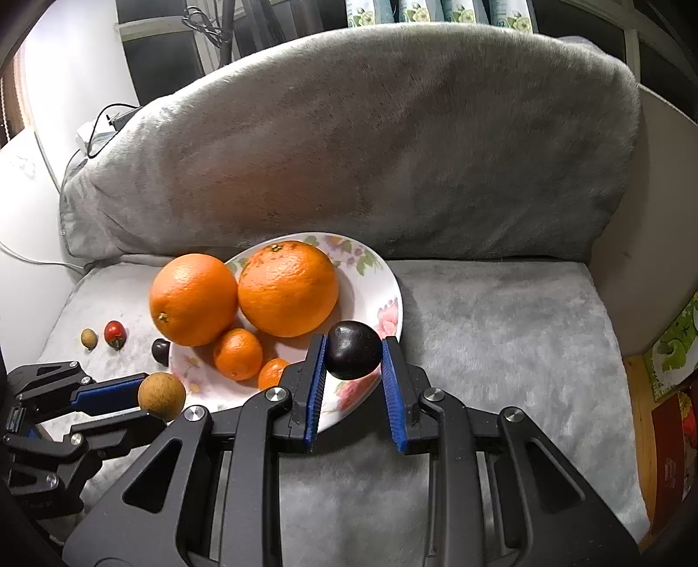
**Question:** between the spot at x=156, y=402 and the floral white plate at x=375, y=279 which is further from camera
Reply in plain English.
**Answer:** The floral white plate at x=375, y=279 is farther.

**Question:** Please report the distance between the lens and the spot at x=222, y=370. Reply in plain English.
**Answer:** Looks like 0.159 meters.

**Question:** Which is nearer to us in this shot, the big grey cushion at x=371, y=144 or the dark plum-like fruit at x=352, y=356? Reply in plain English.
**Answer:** It looks like the dark plum-like fruit is nearer.

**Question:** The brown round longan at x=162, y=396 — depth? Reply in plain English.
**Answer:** Somewhere near 0.094 meters.

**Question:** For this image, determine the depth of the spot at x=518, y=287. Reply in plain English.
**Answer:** Its depth is about 0.185 meters.

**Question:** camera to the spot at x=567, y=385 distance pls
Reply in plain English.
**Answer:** About 0.122 meters from the camera.

